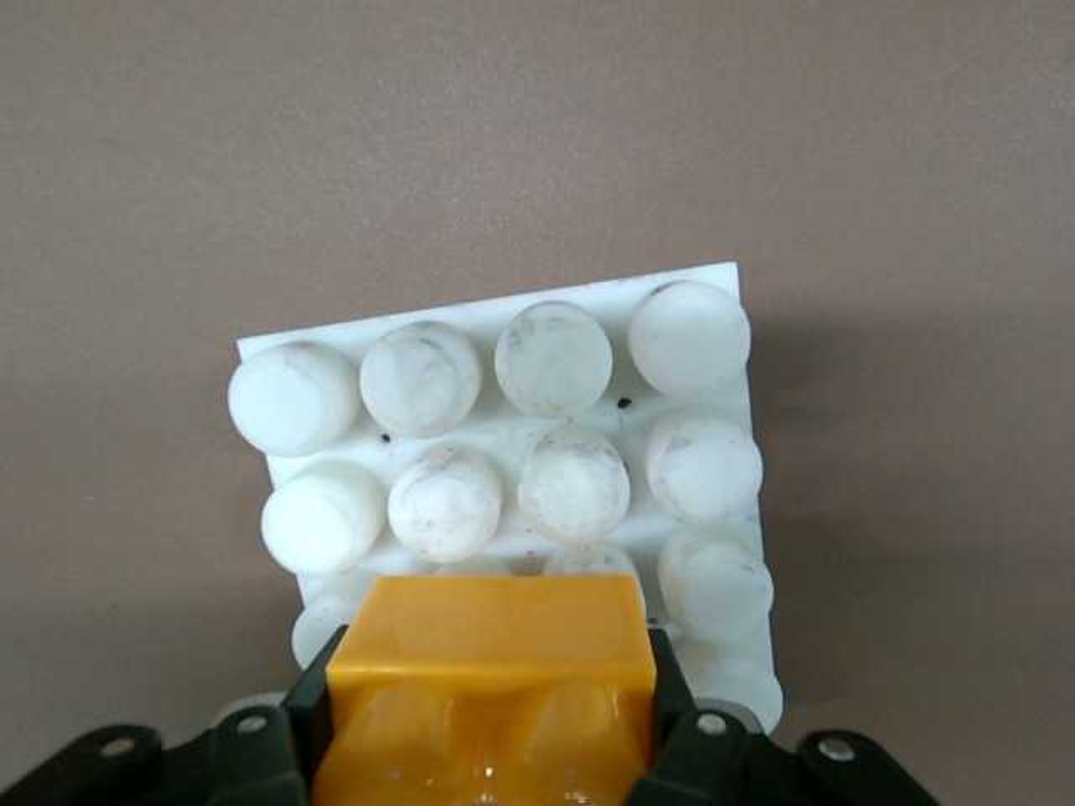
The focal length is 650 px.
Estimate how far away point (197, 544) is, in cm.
18.7
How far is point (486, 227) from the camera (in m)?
0.166
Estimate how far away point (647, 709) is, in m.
0.119
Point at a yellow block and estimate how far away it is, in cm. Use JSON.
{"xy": [494, 689], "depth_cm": 11.7}
